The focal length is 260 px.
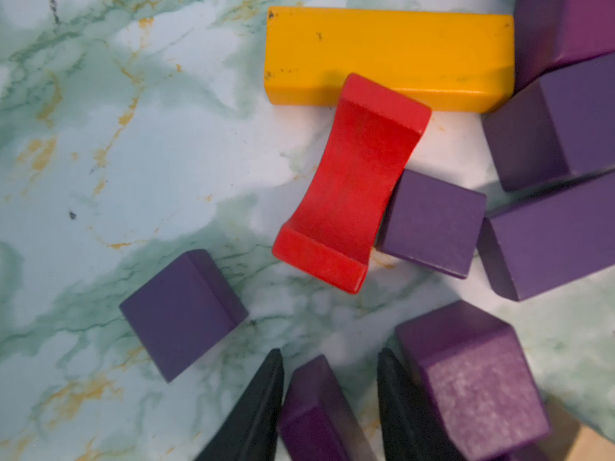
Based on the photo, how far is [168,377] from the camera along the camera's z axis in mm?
94

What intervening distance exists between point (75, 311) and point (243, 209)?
7.7cm

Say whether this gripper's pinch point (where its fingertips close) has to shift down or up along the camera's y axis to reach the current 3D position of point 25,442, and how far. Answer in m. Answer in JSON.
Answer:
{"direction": "down", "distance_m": 0.031}

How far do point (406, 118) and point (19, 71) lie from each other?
0.526 ft

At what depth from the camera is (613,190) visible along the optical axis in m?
0.08

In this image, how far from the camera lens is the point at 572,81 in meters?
0.07

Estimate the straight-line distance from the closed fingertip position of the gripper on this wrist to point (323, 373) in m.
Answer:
0.004

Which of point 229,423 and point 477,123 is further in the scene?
point 477,123

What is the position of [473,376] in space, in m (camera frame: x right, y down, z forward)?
(0.046, 0.038, 0.070)

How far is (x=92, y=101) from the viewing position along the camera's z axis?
11.3cm

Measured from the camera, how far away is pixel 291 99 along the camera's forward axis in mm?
100

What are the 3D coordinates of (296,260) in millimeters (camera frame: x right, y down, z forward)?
(-3, 8, 77)

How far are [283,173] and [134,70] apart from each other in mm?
76

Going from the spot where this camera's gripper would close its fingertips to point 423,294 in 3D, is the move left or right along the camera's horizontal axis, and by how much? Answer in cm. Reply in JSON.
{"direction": "right", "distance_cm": 3.9}

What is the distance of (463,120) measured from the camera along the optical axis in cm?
10.1

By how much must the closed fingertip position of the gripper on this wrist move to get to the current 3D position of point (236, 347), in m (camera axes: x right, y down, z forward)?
(-0.034, -0.002, 0.010)

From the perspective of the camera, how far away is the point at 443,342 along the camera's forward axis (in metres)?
0.08

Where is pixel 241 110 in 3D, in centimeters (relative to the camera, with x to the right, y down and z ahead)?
(-2.7, -4.7, 10.8)

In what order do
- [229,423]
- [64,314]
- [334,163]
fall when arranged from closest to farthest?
[229,423] → [334,163] → [64,314]

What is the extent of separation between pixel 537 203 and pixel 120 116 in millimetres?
165

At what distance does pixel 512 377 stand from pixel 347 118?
0.282 feet

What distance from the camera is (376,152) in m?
0.09

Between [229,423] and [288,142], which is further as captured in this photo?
[288,142]

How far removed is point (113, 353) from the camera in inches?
4.36

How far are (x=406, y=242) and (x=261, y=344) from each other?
0.07 metres

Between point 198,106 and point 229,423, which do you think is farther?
point 198,106

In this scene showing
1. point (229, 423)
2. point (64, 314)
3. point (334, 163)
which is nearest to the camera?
point (229, 423)
